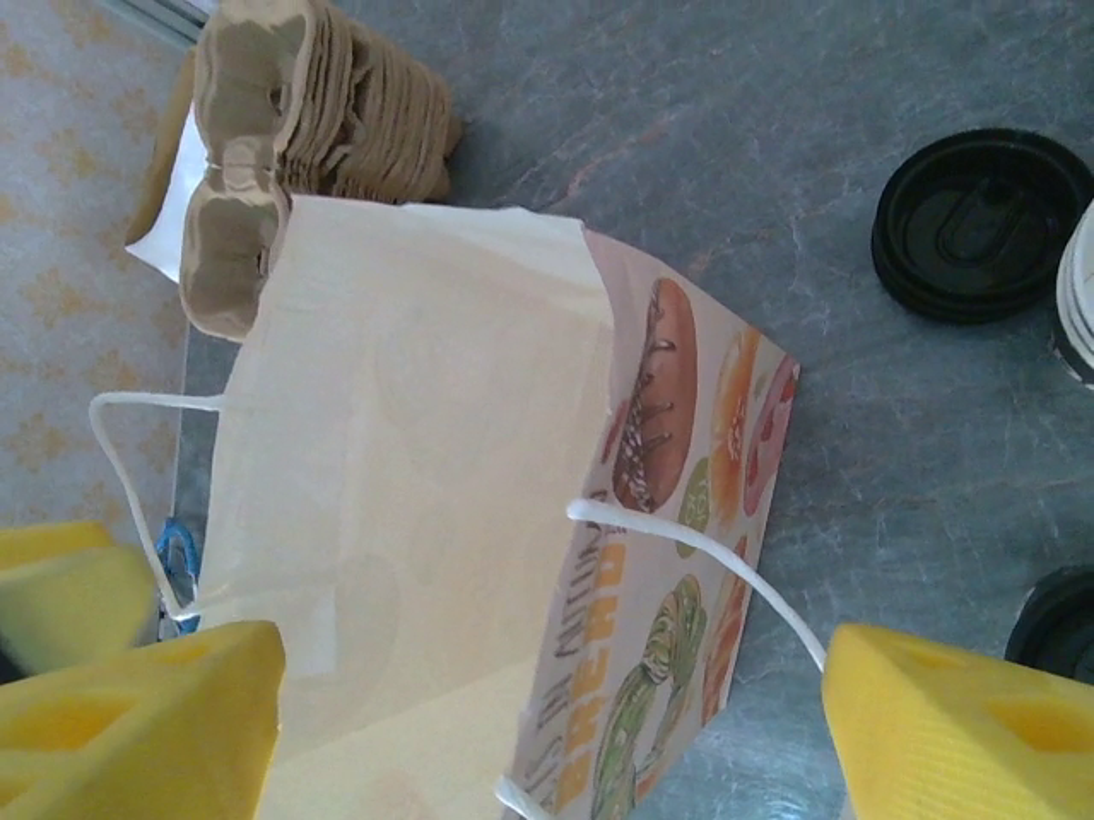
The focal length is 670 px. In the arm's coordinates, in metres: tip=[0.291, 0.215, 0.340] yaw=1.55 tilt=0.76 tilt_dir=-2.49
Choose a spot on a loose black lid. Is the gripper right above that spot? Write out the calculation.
Loose black lid: at (983, 222)
Going straight down, the gripper lands at: (854, 525)
Gap right in the picture ≈ 0.070 m
Gap up in the picture ≈ 0.149 m
Picture right, in the arm's axes = (cos(yaw), sin(yaw)) = (cos(1.55), sin(1.55)) = (0.021, 1.000)
Picture up, in the arm's axes = (-sin(yaw), cos(yaw)) = (-1.000, 0.021)
Move = gap right × picture right + gap up × picture up = 0.070 × (0.021, 1.000) + 0.149 × (-1.000, 0.021) = (-0.148, 0.073) m
Goal = tip + move = (0.291, 0.215) + (-0.148, 0.073) = (0.143, 0.288) m
Length of the move = √((-0.148)² + 0.073²) = 0.165 m
Lined up (within 0.02 m)? 0.165 ≥ 0.02, so no
